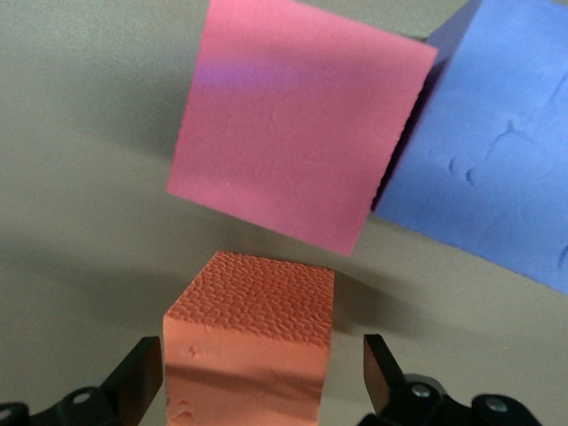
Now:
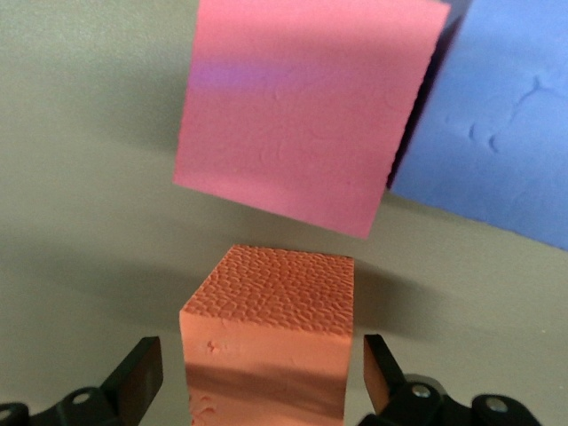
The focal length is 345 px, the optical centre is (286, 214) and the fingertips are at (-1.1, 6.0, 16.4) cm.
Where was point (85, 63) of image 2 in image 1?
[80, 62]
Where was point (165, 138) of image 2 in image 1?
[156, 142]
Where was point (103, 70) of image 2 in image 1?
[98, 70]
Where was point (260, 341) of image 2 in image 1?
[242, 348]
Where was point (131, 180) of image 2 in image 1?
[119, 181]
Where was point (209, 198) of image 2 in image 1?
[197, 206]
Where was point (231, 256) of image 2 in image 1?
[215, 263]
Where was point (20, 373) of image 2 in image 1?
out of view
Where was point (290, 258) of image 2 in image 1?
[273, 267]
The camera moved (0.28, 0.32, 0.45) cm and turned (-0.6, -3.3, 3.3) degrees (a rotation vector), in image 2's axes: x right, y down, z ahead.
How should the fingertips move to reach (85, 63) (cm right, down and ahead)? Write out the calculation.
Match in image 1: (80, 62)
Lens distortion: small
Without the rotation = (80, 62) rotated by (0.6, 3.3, -3.3) degrees = (97, 74)
Shift in x = 97 - 85 = 12 px
Pixels from centre = 97 - 286 = -189 px
Depth = (focal length · move right - pixels from centre · move ahead) / shift = (345 · 0.28 - (-189) · 0.45) / 12 = (96.6 - (-85.05)) / 12 = 181.65 / 12 = 15.1 cm
Right of the camera ≈ -8.9 cm
Down from the camera ≈ -6.8 cm
From the fingertips = (right, down, depth) - fingertips = (-8.9, -6.8, 15.1) - (-1.1, 6.0, 16.4) = (-7.8, -12.8, -1.3) cm
Between the fingers? no
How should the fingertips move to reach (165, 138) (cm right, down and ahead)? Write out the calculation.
Match in image 1: (156, 142)
Lens distortion: small
Without the rotation = (156, 142) rotated by (0.6, 3.3, -3.3) degrees = (174, 147)
Shift in x = 174 - 165 = 9 px, too small to triangulate
Depth ≈ 15.6 cm
Right of the camera = (x - centre x) · depth / focal length = (165 - 286) · 15.6 / 345 = -5.5 cm
Down from the camera = (y - centre y) · depth / focal length = (138 - 214) · 15.6 / 345 = -3.4 cm
From the fingertips = (right, down, depth) - fingertips = (-5.5, -3.4, 15.6) - (-1.1, 6.0, 16.4) = (-4.4, -9.4, -0.8) cm
Between the fingers? no
